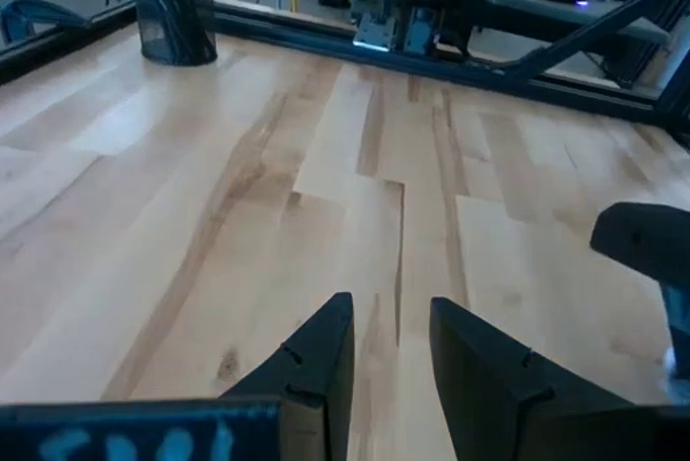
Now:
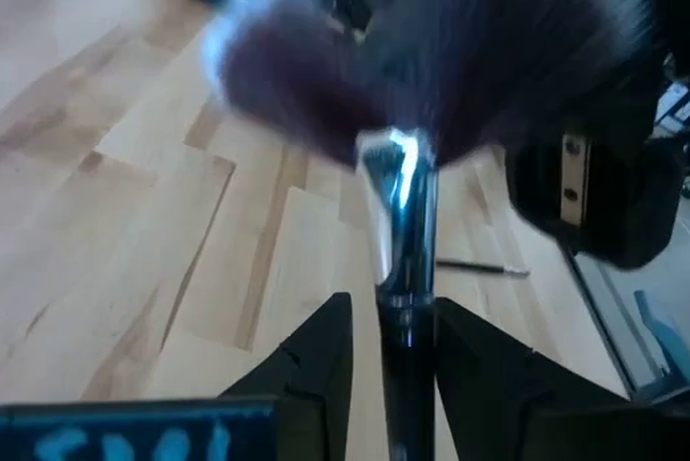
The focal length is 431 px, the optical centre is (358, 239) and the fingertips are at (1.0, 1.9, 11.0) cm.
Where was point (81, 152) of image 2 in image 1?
[284, 194]
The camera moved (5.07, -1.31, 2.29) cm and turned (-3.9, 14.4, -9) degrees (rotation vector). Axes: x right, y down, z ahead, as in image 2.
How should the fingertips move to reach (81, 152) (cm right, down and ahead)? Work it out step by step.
Match in image 1: (284, 194)
Lens distortion: small
Without the rotation = (284, 194) rotated by (3.9, -14.4, 9) degrees = (175, 138)
Shift in x = 175 - 81 = 94 px
Pixels from centre = 175 - 358 = -183 px
Depth = (focal length * move right - pixels from centre * move ahead) / shift = (431 * 5.07 - (-183) * 2.29) / 94 = (2185.17 - (-419.07)) / 94 = 2604.24 / 94 = 27.7 cm
Right of the camera ~ -18.0 cm
Down from the camera ~ -5.7 cm
From the fingertips = (right, down, depth) - fingertips = (-18.0, -5.7, 27.7) - (1.0, 1.9, 11.0) = (-19.0, -7.6, 16.7) cm
Between the fingers? no
